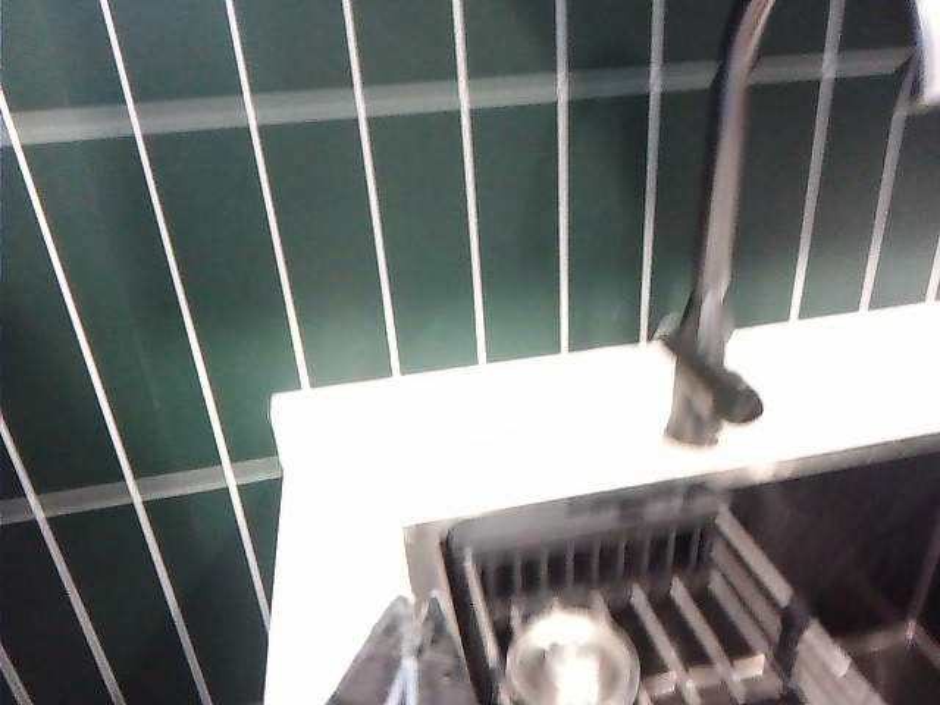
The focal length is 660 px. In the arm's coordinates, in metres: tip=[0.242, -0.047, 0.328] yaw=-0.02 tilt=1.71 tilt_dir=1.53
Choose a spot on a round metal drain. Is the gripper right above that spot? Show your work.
Round metal drain: pixel (575, 663)
Spot straight below the gripper: below the image
Gap right in the image ≈ 0.044 m
Gap up in the image ≈ 0.263 m
Image right, in the arm's axes = (cos(yaw), sin(yaw)) = (cos(-0.02), sin(-0.02)) = (1.000, -0.020)
Image up, in the arm's axes = (-sin(yaw), cos(yaw)) = (0.020, 1.000)
Move = gap right × image right + gap up × image up = 0.044 × (1.000, -0.020) + 0.263 × (0.020, 1.000) = (0.049, 0.262) m
New position = tip + move = (0.242, -0.047) + (0.049, 0.262) = (0.291, 0.215) m
Length of the move = √(0.049² + 0.262²) = 0.267 m
Lined up (within 0.02 m)? 0.267 ≥ 0.02, so no
